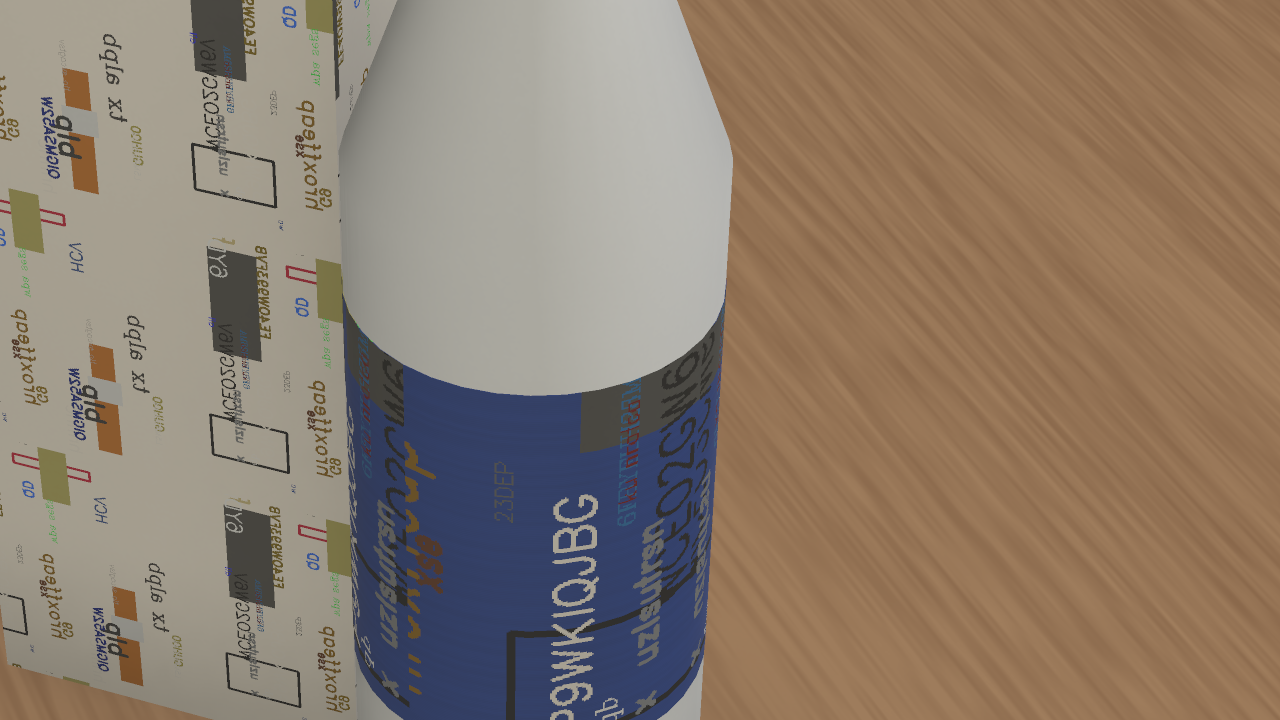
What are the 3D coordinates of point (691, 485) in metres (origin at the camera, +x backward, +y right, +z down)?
(-0.492, 0.008, 0.020)

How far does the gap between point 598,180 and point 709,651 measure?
0.540ft

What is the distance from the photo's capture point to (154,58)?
48.3 centimetres

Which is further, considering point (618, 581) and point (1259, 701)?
point (1259, 701)

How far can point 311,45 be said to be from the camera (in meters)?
0.472

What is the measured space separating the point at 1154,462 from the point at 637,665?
0.173 m

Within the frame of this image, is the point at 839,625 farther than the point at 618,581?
Yes

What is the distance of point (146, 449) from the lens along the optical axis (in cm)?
53.4

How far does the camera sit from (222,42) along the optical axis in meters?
0.477

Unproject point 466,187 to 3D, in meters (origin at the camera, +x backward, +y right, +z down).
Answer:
(-0.447, -0.025, -0.025)

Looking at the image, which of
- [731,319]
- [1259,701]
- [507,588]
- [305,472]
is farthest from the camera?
[731,319]

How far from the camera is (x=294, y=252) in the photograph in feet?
1.631

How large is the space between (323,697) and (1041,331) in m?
0.197

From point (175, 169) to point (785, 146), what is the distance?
0.842 feet

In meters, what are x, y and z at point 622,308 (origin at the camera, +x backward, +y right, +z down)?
(-0.457, -0.003, -0.008)

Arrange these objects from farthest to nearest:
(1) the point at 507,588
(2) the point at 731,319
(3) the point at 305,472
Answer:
(2) the point at 731,319
(3) the point at 305,472
(1) the point at 507,588

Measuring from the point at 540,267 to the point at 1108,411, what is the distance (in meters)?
0.232

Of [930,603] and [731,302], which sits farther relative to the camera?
[731,302]

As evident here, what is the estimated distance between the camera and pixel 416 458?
0.478 m

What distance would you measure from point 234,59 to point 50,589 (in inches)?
5.10

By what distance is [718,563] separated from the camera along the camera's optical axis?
60.9 centimetres

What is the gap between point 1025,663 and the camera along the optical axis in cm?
58.9

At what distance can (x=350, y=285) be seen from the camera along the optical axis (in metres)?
0.474
